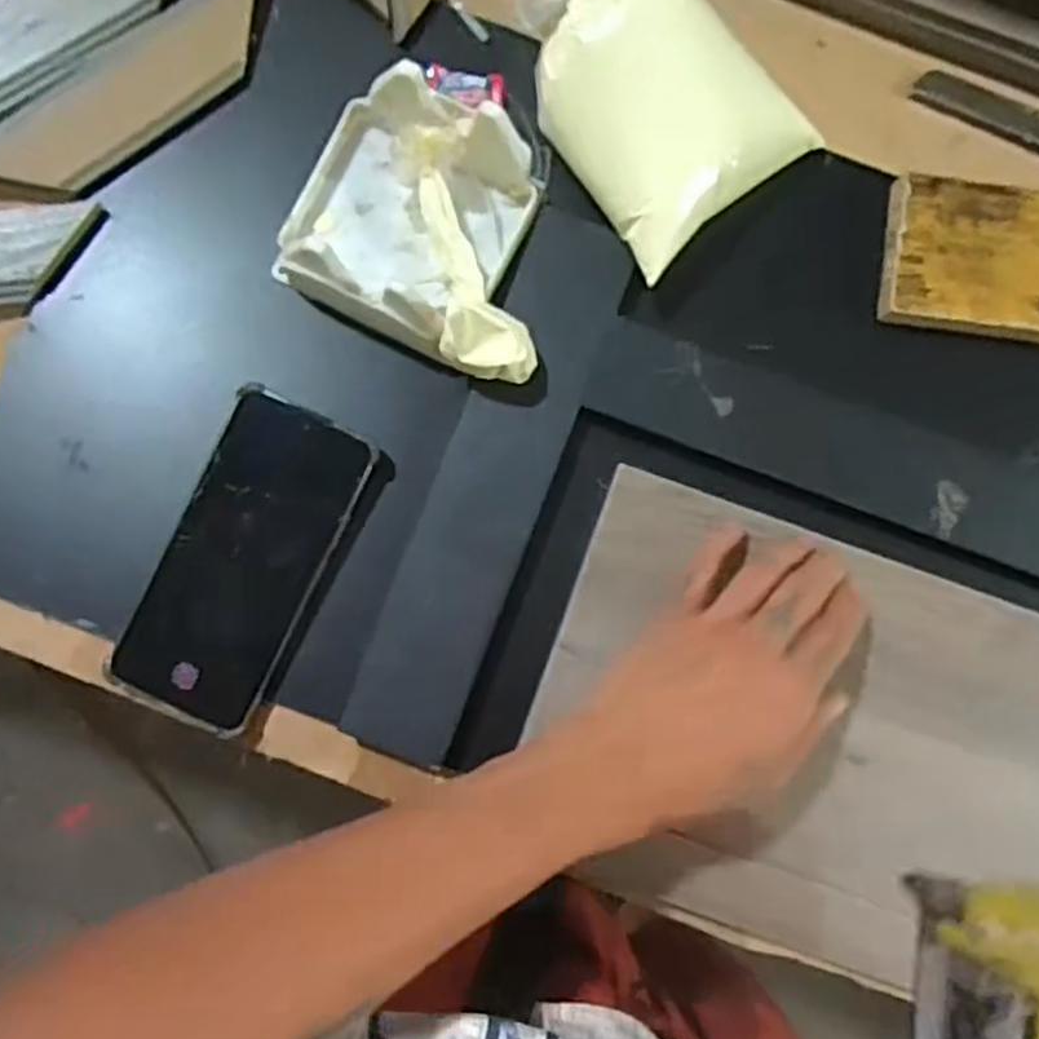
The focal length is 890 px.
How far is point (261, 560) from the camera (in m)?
0.436
